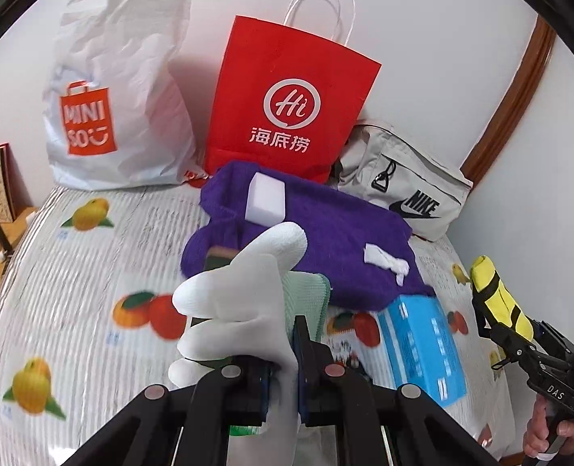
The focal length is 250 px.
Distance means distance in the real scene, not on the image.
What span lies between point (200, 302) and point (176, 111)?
12.05 inches

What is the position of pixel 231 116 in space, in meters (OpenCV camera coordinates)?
(-0.082, -0.178, 0.340)

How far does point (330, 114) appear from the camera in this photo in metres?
0.358

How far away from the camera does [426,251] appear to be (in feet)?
1.609

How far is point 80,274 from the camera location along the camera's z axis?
21.1cm

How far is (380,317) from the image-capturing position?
1.020 feet

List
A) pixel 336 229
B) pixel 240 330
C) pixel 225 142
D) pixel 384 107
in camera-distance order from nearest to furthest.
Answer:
pixel 240 330 < pixel 225 142 < pixel 336 229 < pixel 384 107

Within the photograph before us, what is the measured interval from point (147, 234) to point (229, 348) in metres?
0.264

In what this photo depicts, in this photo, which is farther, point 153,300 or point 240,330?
point 153,300

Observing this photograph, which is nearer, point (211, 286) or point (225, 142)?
point (211, 286)

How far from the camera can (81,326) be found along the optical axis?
0.176 m

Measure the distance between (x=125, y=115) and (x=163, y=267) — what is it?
0.616 feet

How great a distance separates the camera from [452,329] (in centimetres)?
34.9

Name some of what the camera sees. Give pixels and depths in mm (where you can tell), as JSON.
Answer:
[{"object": "white sponge", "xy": [266, 200], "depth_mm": 344}, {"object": "desk", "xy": [63, 302]}, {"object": "red paper bag", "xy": [293, 113], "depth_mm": 348}, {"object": "grey Nike bag", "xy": [405, 190], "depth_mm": 435}, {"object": "purple towel", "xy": [337, 238], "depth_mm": 394}, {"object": "white Miniso bag", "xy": [119, 113], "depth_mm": 211}]

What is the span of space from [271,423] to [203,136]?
0.414 metres

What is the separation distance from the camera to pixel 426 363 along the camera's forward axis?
222mm

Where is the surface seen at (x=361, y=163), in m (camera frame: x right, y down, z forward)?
(0.139, -0.133, 0.439)

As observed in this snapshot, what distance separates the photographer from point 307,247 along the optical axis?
35.6 cm
